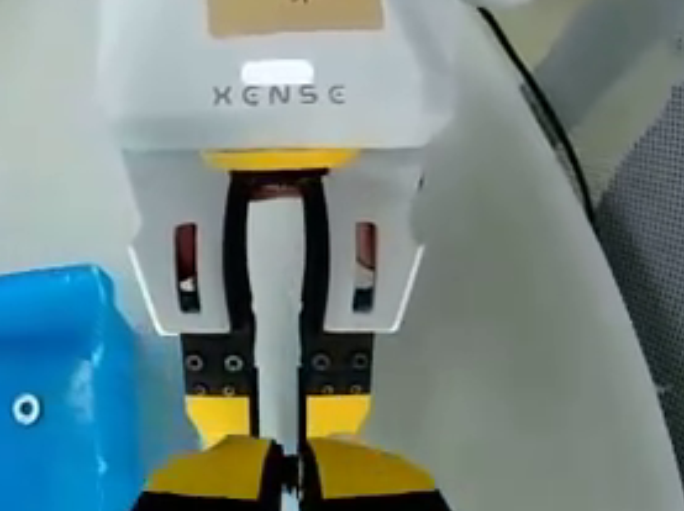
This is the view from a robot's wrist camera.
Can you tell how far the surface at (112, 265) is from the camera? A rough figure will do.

25 centimeters

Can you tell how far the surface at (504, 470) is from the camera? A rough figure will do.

22 centimeters

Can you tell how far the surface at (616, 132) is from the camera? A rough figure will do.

31 centimeters

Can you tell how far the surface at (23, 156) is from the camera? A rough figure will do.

29 centimeters

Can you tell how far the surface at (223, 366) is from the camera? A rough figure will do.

15 centimeters

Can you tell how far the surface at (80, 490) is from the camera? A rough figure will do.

20 centimeters

